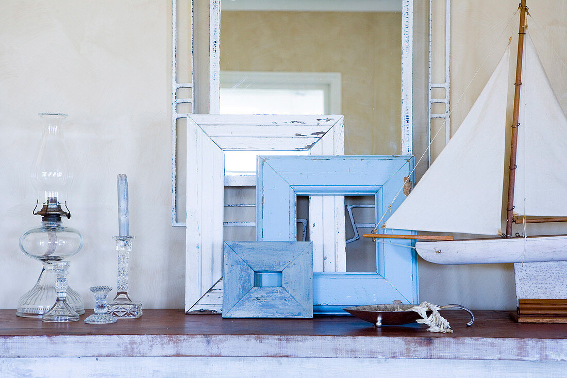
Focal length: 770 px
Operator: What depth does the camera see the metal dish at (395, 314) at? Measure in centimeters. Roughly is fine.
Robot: 150 centimeters.
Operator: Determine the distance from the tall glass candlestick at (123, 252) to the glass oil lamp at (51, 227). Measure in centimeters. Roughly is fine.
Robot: 16 centimeters.
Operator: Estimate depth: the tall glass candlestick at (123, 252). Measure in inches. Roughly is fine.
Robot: 65 inches.
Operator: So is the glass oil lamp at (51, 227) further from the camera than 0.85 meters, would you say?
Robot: Yes.
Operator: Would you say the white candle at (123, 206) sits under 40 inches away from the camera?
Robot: No.
